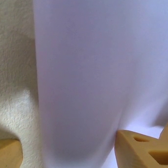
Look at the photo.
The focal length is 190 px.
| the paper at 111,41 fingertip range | 55 millimeters. |
